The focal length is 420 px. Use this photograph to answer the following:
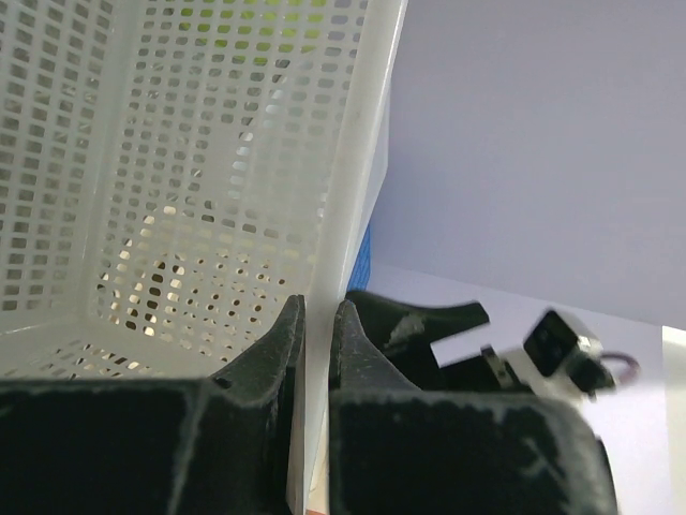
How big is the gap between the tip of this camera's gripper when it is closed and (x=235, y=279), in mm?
127

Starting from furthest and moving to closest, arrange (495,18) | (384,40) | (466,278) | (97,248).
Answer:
1. (466,278)
2. (495,18)
3. (97,248)
4. (384,40)

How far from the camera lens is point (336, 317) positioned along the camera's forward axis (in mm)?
134

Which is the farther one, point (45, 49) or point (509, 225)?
point (509, 225)

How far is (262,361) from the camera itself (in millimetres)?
91

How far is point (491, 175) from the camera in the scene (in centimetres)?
87.2

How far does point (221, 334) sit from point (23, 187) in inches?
5.46

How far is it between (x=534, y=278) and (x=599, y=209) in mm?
267

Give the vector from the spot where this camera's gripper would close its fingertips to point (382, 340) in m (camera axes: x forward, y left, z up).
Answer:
(0.163, -0.029, -0.041)

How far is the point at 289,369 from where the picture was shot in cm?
9.5

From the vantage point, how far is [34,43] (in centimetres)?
22.3

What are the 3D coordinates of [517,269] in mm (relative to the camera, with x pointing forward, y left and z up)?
(1061, -445, -24)

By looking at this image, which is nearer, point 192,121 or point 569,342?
point 192,121

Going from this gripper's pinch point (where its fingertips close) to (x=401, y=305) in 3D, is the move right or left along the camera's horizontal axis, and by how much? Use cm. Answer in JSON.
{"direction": "right", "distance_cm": 4.2}

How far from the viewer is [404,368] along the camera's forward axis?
12.87 inches

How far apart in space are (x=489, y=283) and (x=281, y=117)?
1.003 meters

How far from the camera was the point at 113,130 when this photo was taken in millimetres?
261

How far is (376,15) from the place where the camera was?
0.125 metres

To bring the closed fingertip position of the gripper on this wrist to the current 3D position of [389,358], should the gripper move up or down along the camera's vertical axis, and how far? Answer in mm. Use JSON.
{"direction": "down", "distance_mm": 57}

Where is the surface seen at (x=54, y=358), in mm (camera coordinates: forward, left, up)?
(247, 172, -59)

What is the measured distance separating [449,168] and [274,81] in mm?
707

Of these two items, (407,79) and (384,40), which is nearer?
(384,40)

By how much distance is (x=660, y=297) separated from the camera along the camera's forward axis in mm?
977

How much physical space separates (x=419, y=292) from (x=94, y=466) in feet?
3.760

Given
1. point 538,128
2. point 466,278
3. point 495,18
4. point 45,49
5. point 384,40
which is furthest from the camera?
point 466,278

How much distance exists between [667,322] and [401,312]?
1064mm

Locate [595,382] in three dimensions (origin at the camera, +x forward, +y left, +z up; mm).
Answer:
(274, -168, -81)
